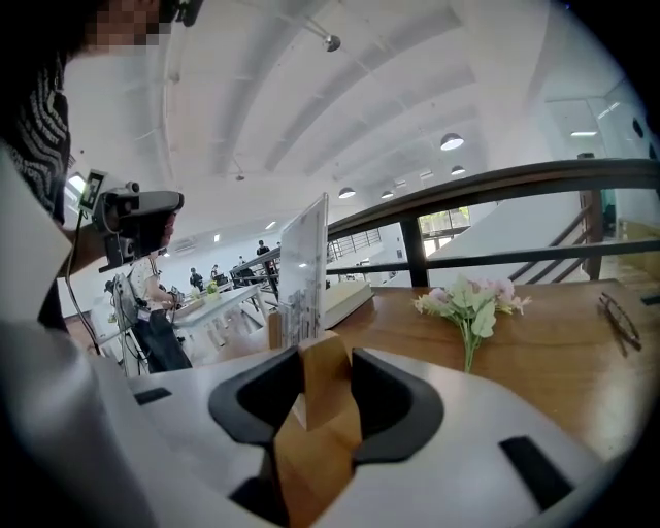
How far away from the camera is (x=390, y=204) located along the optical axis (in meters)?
0.481

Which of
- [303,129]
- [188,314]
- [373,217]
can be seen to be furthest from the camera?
[303,129]

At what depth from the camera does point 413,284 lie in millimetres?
512

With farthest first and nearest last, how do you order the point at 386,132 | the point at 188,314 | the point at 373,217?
the point at 386,132
the point at 188,314
the point at 373,217

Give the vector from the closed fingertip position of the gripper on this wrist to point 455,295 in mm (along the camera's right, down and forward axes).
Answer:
(241, -4, 134)

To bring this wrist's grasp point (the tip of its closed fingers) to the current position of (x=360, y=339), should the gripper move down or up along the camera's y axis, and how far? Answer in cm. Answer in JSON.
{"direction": "down", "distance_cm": 9.8}

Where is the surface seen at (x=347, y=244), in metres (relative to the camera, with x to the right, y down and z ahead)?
(0.820, -1.086, 7.004)

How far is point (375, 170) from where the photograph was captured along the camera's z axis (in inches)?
213.87

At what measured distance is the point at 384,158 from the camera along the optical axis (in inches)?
190.95

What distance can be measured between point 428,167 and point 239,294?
6904 millimetres

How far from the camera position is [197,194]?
3129 mm

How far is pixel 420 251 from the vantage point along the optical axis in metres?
0.470

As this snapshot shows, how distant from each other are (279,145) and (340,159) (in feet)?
6.848

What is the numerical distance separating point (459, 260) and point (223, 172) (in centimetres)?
497.1

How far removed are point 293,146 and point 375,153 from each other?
2.801m

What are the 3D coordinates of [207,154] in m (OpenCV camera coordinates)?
(-2.652, -2.515, 2.434)

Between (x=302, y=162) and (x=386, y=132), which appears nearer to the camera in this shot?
(x=386, y=132)

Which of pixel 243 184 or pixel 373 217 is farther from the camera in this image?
pixel 243 184

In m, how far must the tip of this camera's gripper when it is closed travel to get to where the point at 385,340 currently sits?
0.227

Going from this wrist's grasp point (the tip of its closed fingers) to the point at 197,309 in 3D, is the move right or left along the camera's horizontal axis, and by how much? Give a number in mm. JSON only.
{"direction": "left", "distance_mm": 1153}

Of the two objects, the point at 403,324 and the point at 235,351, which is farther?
the point at 235,351

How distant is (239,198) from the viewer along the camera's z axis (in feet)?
12.610

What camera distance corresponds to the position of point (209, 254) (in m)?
6.187

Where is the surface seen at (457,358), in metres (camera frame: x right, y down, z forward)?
(0.190, 0.133, 0.173)

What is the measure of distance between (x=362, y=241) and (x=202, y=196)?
647.9 centimetres

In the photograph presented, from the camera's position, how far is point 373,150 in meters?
4.371

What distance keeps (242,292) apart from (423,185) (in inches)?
265.43
